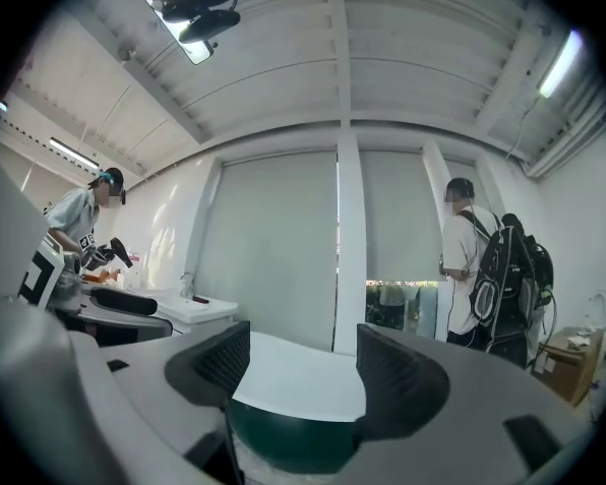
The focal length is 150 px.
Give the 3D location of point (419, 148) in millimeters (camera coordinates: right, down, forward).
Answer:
(1302, -1065, 1335)

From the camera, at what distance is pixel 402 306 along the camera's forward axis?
120.1cm

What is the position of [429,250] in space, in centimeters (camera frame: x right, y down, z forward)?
(111.6, 6.3, 112.7)

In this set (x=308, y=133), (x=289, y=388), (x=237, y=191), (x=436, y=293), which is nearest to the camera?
(x=289, y=388)

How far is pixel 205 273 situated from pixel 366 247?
1.623m

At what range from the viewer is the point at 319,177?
1504 millimetres

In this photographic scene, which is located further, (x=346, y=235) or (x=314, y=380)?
(x=346, y=235)

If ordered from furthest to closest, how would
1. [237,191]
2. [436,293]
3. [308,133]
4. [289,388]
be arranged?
[237,191] > [308,133] > [436,293] > [289,388]

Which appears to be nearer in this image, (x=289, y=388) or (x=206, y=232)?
(x=289, y=388)

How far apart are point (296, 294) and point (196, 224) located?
1.357 m

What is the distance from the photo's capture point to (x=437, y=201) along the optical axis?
3.816 feet

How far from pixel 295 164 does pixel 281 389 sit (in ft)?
6.464

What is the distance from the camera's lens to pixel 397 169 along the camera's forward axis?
1368 millimetres

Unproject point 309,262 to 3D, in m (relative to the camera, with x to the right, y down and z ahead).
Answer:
(0.057, 0.176, 1.314)

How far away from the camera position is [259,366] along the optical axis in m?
0.777

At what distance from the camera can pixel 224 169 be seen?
1848mm

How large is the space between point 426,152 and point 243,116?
2.081 metres

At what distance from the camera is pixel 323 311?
1193 mm

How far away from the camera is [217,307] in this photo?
1.033m

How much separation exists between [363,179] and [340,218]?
54.5 cm

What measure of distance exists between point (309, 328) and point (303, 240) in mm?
770

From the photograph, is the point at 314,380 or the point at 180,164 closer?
the point at 314,380

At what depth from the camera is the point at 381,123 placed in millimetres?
1309
